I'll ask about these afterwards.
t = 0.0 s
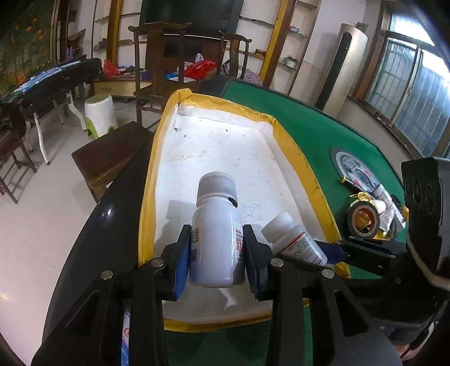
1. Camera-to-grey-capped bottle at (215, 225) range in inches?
4.0 in.
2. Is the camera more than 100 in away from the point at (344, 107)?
No.
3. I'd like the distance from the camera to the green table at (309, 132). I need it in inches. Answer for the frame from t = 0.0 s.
14.6 in.
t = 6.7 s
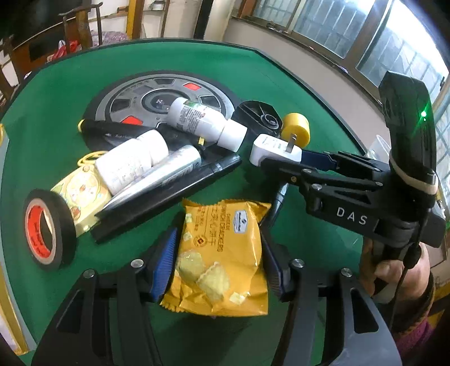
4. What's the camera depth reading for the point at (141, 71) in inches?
9.6 in.
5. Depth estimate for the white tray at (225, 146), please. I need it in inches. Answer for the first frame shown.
8.8 in.
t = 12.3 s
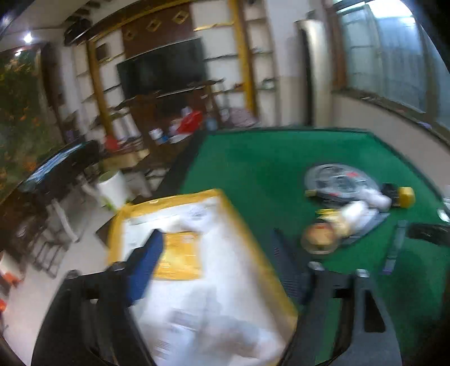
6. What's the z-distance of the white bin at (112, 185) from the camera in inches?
51.3 in.
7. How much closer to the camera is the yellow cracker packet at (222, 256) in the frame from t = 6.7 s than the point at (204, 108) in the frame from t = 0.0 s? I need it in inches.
5.9 in.
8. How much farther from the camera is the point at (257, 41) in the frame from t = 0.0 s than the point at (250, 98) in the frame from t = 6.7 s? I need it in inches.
45.7 in.
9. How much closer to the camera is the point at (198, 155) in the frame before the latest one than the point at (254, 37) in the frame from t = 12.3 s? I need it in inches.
50.4 in.
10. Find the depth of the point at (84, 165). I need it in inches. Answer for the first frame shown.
18.6 in.
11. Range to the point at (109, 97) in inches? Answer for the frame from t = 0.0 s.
41.8 in.
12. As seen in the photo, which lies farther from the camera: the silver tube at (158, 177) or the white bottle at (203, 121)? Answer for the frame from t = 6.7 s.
The white bottle.
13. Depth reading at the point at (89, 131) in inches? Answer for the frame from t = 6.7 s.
5.8 in.
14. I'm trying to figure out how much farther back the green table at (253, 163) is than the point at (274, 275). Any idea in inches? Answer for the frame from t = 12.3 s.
10.0 in.
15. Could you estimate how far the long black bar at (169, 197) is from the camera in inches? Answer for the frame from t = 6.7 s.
5.1 in.
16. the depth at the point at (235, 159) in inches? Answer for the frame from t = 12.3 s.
19.5 in.
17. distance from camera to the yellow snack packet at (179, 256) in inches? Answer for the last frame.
8.8 in.
